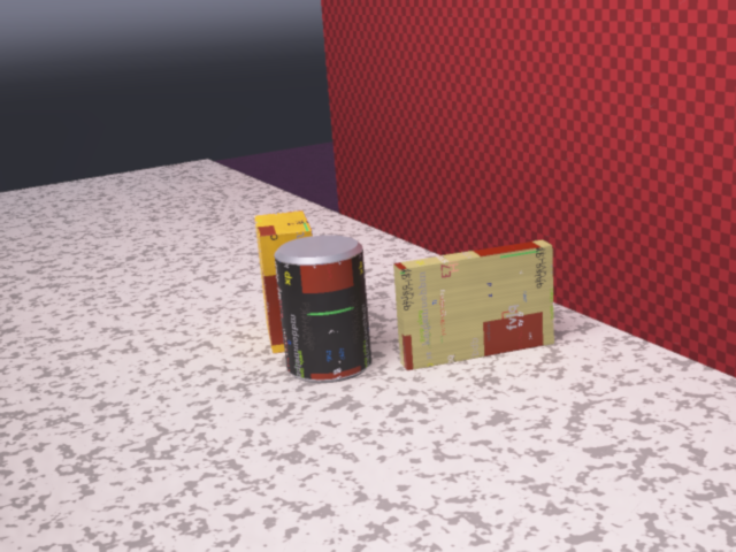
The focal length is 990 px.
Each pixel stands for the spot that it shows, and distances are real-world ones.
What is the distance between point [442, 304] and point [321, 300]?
About 104 mm.

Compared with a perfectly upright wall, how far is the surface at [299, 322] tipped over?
About 0 degrees.

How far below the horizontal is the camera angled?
About 18 degrees.

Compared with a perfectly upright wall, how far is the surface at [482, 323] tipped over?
About 0 degrees.

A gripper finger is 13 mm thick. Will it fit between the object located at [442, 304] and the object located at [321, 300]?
Yep.

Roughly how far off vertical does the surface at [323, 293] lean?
About 0 degrees.

